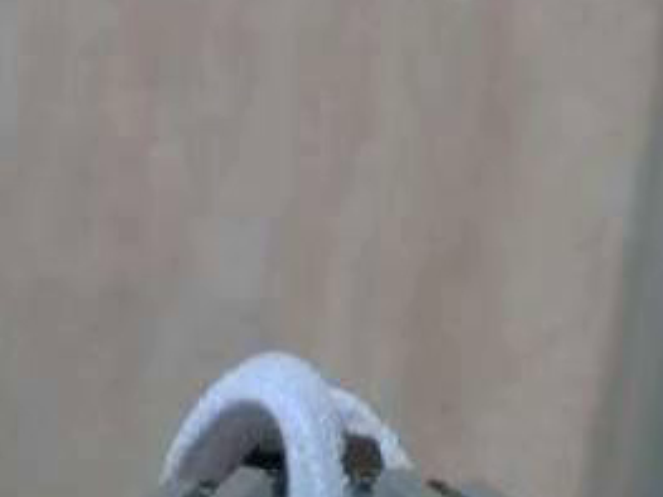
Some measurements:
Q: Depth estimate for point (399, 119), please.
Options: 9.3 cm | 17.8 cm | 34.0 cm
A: 34.0 cm
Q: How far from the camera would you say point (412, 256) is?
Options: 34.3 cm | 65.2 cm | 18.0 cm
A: 34.3 cm
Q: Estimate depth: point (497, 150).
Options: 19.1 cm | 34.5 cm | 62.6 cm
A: 34.5 cm
